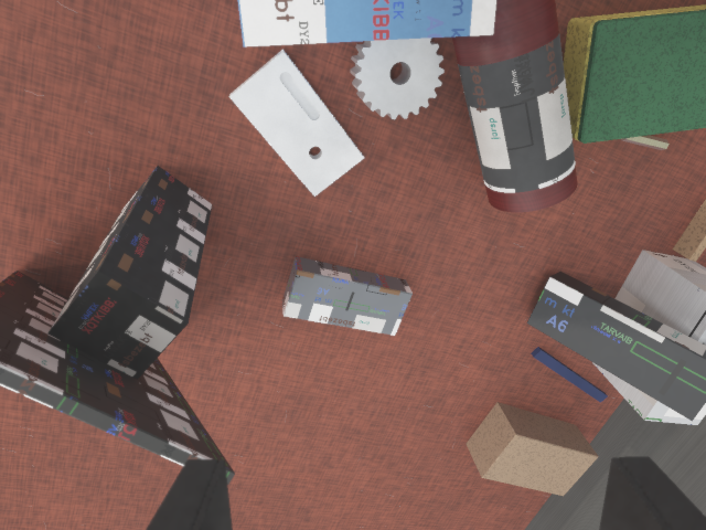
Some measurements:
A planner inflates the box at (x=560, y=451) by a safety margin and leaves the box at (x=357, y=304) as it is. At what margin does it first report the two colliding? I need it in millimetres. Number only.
155
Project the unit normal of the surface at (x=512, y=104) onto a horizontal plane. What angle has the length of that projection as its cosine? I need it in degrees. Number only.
63
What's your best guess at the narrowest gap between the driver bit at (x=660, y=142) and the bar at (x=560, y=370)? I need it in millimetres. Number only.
190
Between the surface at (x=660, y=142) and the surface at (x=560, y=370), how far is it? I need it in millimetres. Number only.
217
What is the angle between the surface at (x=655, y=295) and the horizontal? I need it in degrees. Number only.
90
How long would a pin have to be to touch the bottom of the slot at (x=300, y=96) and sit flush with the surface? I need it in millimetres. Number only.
4
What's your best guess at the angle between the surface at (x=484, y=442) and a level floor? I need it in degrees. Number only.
90
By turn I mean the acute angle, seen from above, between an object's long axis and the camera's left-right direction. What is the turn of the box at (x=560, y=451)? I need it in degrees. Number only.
26
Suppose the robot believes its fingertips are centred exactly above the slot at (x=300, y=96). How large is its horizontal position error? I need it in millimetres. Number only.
21
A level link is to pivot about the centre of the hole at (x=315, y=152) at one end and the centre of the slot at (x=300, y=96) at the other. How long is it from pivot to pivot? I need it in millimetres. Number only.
37
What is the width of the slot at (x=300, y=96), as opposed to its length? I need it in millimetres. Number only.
7
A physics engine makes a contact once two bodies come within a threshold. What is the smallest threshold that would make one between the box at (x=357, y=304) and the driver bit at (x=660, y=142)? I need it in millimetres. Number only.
191
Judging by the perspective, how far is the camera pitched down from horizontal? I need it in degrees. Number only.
60
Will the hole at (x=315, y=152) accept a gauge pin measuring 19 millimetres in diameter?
No
